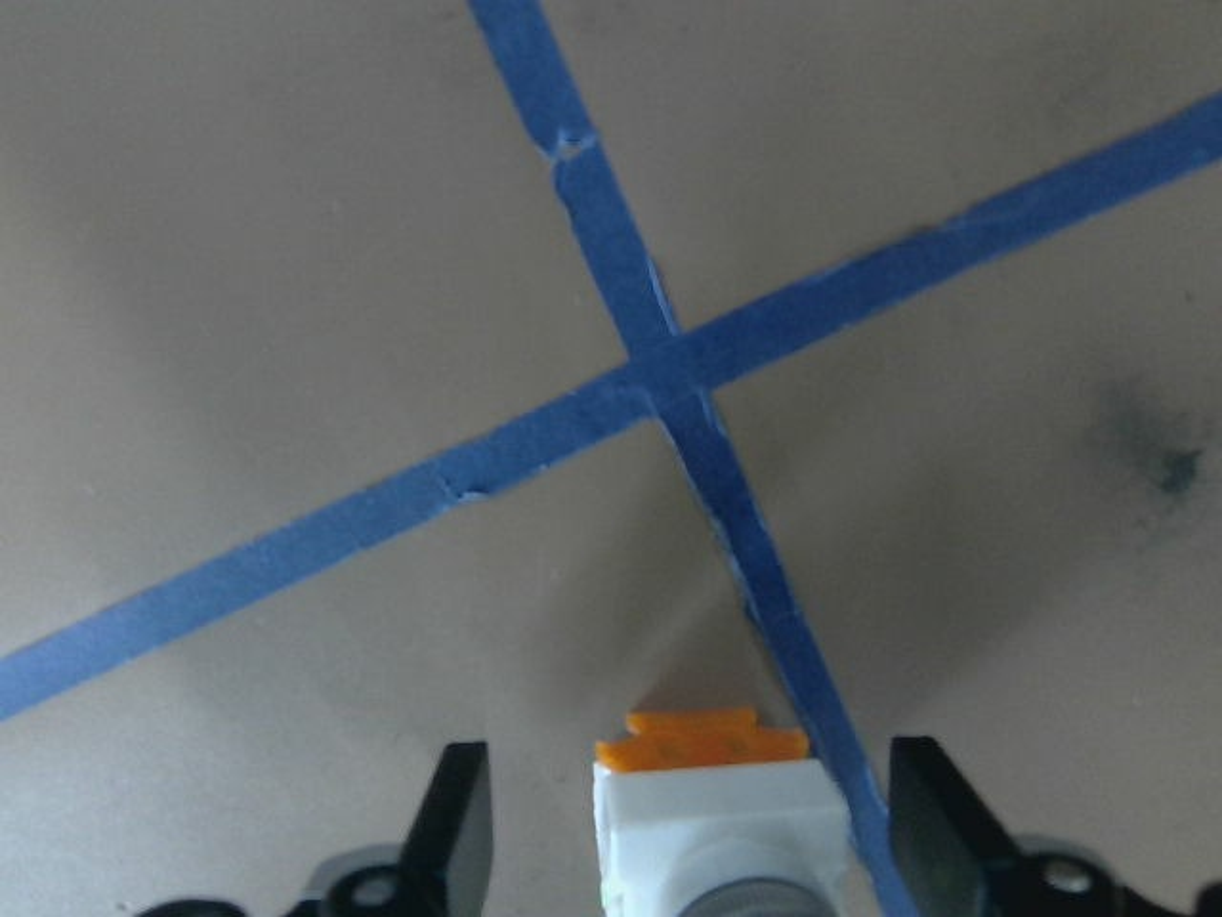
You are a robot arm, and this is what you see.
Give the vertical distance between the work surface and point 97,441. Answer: 0.0 in
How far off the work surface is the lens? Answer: 5.9 in
